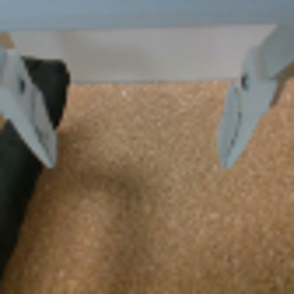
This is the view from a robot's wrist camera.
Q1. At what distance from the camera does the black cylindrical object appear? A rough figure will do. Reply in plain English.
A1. About 21cm.

